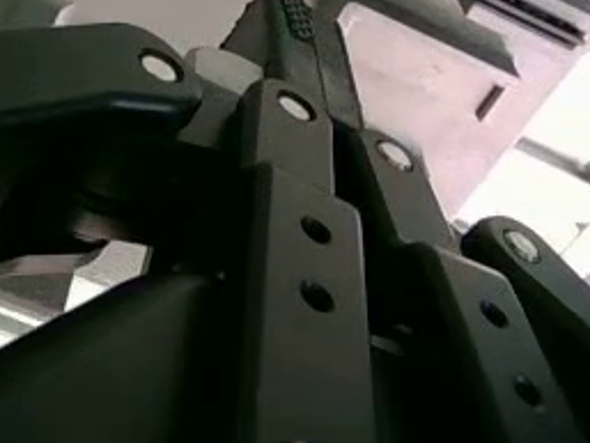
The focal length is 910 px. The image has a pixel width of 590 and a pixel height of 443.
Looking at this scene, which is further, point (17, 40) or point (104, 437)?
point (17, 40)

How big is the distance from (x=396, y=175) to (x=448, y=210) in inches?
7.17

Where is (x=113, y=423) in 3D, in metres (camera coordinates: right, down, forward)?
(-0.015, 0.016, 0.074)

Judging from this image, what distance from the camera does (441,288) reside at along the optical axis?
0.332ft

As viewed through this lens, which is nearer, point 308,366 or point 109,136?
point 308,366

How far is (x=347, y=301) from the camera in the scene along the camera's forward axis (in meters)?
0.09

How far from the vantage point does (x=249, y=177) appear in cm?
10.3

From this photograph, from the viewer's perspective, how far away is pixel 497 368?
9.2 cm

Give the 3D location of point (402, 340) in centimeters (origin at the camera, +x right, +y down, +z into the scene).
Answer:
(1.2, 1.3, 10.4)

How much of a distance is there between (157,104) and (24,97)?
1.9 centimetres

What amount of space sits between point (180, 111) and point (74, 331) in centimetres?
4.3

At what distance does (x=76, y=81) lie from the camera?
10.4 centimetres

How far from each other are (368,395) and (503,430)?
13 millimetres

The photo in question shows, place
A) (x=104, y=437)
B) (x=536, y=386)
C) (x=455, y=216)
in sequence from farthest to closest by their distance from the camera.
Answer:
(x=455, y=216), (x=536, y=386), (x=104, y=437)

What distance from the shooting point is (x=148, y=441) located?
0.07 m

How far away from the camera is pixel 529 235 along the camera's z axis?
133 millimetres

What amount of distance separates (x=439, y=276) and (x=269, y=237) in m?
0.02

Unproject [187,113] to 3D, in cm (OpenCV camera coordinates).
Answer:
(-1.4, -1.4, 11.7)

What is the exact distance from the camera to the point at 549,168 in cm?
30.4

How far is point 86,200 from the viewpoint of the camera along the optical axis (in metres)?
0.11

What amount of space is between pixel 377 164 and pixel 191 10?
14.5 centimetres

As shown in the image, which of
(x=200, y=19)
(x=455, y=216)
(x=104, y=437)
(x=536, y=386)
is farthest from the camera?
(x=455, y=216)
